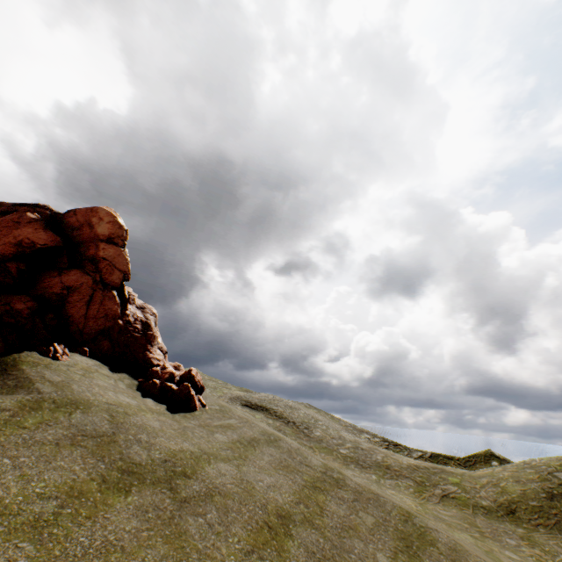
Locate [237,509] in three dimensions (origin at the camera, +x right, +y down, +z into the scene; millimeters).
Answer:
(-1175, 6182, 7594)

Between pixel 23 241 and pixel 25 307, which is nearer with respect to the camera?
pixel 25 307

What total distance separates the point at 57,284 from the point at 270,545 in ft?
45.2

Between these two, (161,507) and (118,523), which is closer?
(118,523)

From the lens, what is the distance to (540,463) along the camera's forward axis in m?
25.6

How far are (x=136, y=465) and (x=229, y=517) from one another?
9.19 feet

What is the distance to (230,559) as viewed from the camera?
6070 mm

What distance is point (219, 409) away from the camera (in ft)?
47.8

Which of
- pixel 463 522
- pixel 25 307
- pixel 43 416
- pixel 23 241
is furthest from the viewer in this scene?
pixel 463 522

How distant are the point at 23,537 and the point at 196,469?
4378 mm

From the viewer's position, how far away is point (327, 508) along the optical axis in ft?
30.6

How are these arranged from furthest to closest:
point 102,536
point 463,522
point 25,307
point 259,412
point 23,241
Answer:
point 259,412, point 463,522, point 23,241, point 25,307, point 102,536

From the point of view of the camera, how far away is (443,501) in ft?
70.7

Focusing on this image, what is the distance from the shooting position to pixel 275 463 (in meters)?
11.1

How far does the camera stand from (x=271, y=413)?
114 feet

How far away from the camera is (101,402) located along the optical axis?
31.7ft

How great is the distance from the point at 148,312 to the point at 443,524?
22550 mm

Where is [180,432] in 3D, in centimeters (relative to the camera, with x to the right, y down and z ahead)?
(-371, 559, 1038)

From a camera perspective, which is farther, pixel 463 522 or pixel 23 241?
pixel 463 522

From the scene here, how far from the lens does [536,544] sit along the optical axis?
1661cm

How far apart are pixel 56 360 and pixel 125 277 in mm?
5818

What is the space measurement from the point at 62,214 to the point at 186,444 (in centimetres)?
1461

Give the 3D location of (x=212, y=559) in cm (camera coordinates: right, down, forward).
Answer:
(-145, 584, 589)
